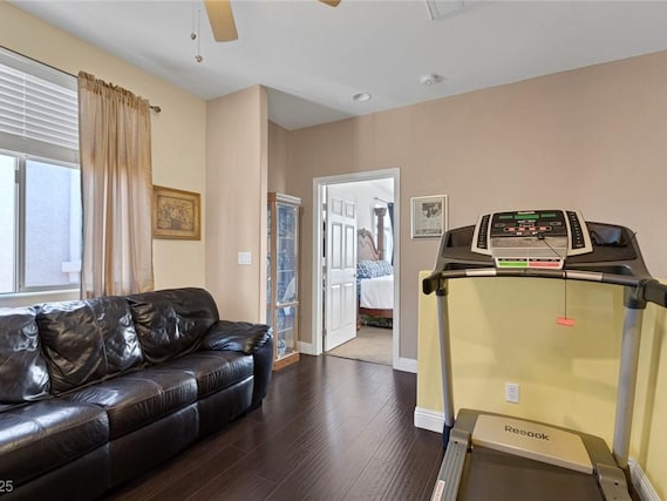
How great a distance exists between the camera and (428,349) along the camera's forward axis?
2494 millimetres

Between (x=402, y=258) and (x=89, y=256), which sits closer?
(x=89, y=256)

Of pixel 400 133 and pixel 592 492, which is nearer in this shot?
pixel 592 492

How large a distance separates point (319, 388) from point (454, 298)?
1.56m

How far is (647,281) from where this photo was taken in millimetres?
1340

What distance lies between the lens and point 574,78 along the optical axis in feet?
10.1

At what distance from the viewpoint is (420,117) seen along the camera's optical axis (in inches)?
146

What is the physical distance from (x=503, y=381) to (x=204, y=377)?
6.31 feet

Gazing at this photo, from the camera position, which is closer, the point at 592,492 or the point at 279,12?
the point at 592,492

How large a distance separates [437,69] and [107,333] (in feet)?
10.8

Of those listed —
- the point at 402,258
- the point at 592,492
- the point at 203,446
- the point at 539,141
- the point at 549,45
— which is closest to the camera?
the point at 592,492

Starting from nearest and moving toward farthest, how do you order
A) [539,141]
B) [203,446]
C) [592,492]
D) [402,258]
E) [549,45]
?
1. [592,492]
2. [203,446]
3. [549,45]
4. [539,141]
5. [402,258]

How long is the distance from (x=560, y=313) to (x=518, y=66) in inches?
84.0

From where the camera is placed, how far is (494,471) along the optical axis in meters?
1.67

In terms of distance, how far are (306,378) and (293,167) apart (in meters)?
2.55

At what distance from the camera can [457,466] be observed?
169 cm

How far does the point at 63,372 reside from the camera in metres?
2.01

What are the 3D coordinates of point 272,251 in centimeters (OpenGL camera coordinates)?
(-68, -1, -385)

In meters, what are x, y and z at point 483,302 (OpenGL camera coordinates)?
(0.99, -0.34, -2.34)

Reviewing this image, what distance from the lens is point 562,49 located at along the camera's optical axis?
9.07 feet

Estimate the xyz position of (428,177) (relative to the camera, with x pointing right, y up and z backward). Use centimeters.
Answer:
(98, 76, -367)

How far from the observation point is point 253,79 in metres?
3.20

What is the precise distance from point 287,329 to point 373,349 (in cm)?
119
